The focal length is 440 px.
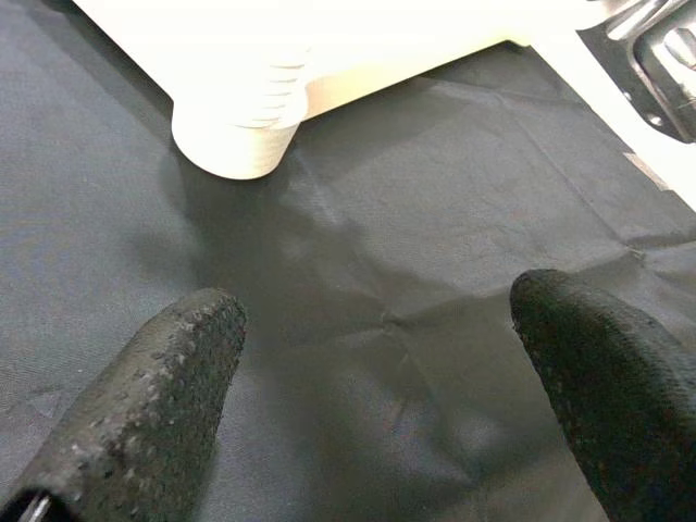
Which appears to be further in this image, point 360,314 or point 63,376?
point 360,314

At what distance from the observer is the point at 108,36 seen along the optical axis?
25.2 centimetres

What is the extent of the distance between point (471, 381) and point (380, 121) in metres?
0.20

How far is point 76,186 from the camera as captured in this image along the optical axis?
0.20 metres

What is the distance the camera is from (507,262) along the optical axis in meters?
0.30

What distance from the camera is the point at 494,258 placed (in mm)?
296

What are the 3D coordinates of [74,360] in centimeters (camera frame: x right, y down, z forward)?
(-10.3, 3.6, 16.2)

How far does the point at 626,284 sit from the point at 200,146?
0.32m

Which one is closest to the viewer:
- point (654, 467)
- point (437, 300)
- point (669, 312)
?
point (654, 467)

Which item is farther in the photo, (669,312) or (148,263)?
(669,312)

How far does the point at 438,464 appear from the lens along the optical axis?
20.0 centimetres

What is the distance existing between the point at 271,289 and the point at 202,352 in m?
0.14

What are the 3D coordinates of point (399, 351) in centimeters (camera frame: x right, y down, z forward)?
(2.4, 4.5, 22.6)

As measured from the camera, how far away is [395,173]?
11.87 inches

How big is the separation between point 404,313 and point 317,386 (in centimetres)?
6.7

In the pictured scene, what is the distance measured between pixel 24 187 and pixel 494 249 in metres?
0.26

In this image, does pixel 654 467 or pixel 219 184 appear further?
pixel 219 184

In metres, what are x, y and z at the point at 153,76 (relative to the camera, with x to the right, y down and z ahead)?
(-0.102, -0.095, 0.225)

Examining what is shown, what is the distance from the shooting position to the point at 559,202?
1.203 ft

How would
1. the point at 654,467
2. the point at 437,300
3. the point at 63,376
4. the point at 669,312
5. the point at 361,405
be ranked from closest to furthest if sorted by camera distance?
the point at 654,467, the point at 63,376, the point at 361,405, the point at 437,300, the point at 669,312

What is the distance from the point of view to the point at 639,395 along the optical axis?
0.213ft

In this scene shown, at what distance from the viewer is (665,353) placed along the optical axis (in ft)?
0.22

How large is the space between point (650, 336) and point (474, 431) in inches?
6.44
